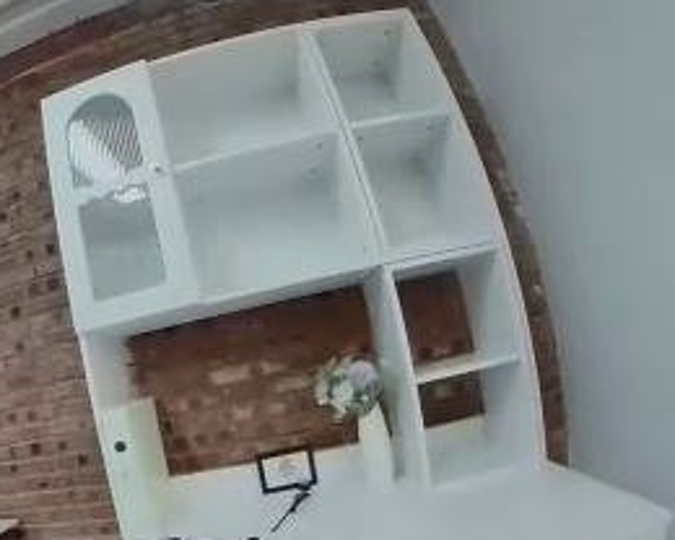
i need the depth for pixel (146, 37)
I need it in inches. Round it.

Approximately 53 inches

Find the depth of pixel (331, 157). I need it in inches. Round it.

Approximately 42 inches

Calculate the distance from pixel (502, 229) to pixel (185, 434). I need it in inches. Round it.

Approximately 40 inches

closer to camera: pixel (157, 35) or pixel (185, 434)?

Pixel (185, 434)

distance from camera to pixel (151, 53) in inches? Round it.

Approximately 52 inches

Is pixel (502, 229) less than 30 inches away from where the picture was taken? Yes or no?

No

